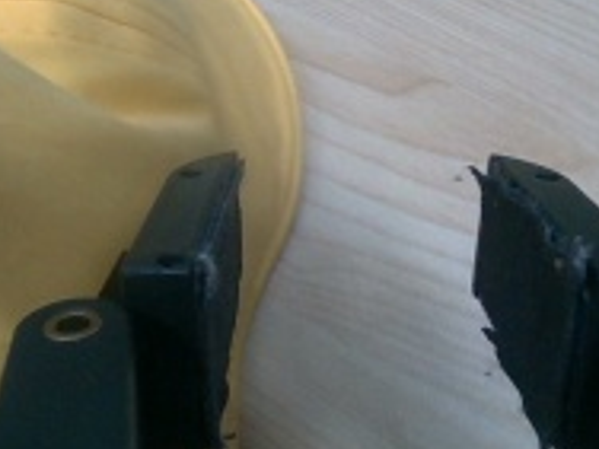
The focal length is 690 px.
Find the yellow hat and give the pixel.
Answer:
(17, 119)

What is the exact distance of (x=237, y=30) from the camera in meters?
0.206

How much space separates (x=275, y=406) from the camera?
16.9 cm

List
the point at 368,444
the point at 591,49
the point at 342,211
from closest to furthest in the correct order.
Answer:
the point at 368,444 < the point at 342,211 < the point at 591,49

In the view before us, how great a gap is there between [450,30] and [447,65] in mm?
15

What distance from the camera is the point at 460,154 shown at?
0.202 metres

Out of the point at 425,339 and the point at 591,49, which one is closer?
the point at 425,339

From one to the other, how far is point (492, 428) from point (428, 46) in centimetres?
11.6

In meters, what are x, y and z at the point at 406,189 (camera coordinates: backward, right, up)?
(-0.196, 0.030, 0.010)

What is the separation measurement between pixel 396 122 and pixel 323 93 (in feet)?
0.077

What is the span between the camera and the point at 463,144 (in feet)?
0.669

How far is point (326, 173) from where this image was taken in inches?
7.70

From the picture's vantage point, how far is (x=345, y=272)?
0.605 ft

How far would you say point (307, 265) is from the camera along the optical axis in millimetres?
184

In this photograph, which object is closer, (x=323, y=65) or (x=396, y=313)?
(x=396, y=313)

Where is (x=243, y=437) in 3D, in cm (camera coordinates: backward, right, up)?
(-16.6, -1.3, -5.0)

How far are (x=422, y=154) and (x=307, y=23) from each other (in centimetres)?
5.7

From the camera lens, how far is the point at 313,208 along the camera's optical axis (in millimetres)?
191
